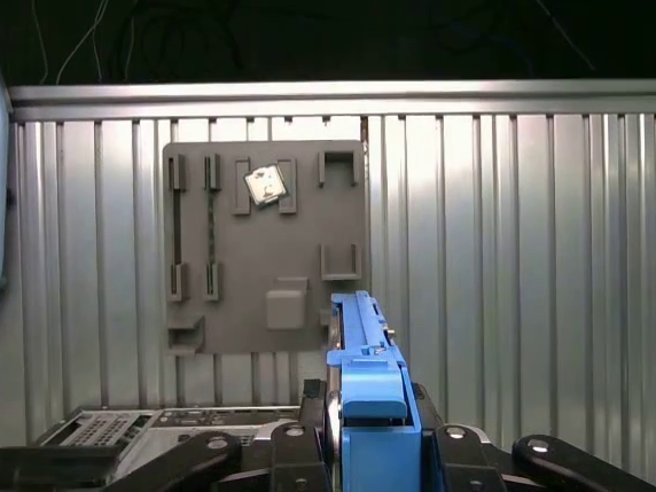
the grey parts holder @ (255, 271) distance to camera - 18.4 in
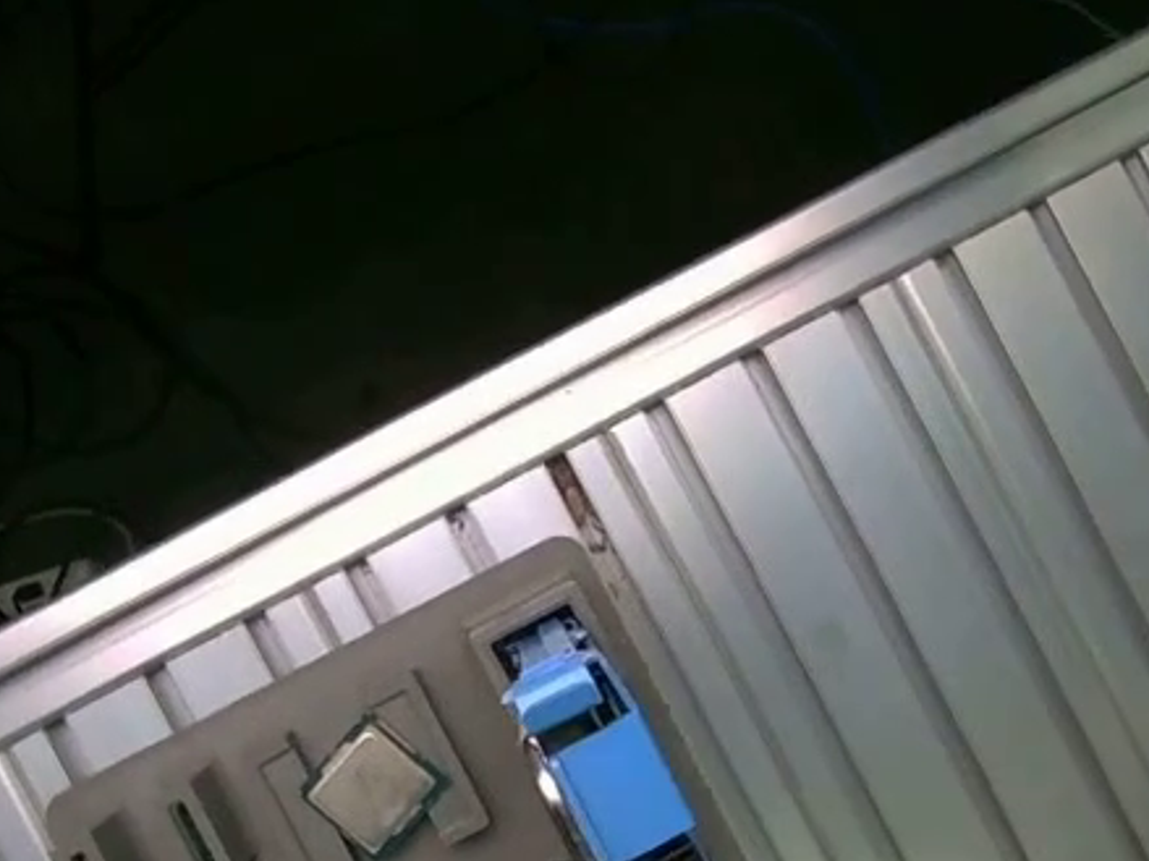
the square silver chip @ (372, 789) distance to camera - 13.5 in
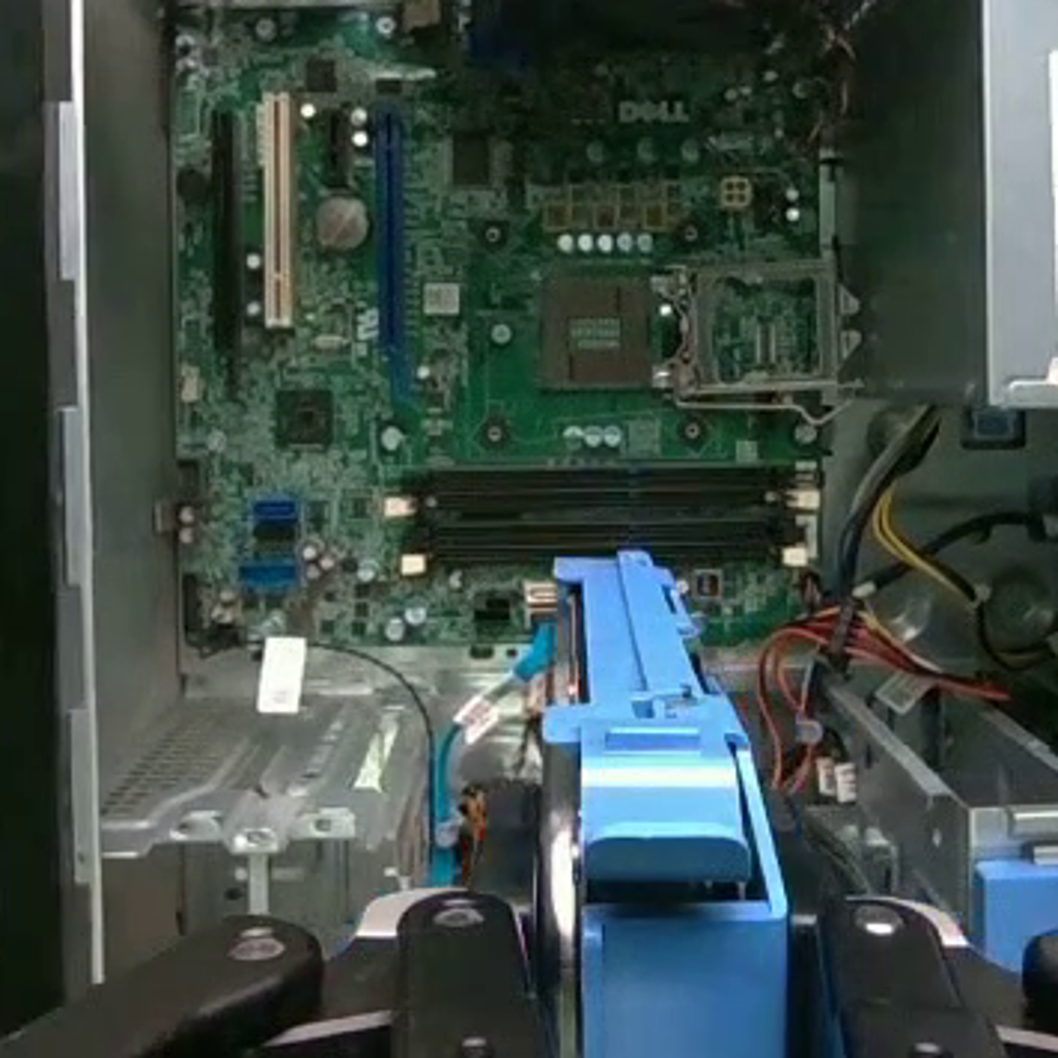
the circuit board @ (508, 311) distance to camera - 17.6 in
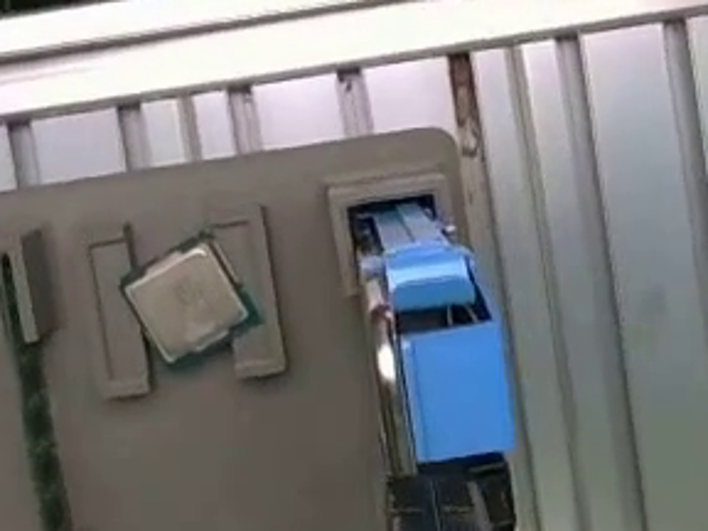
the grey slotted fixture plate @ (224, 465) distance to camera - 13.5 in
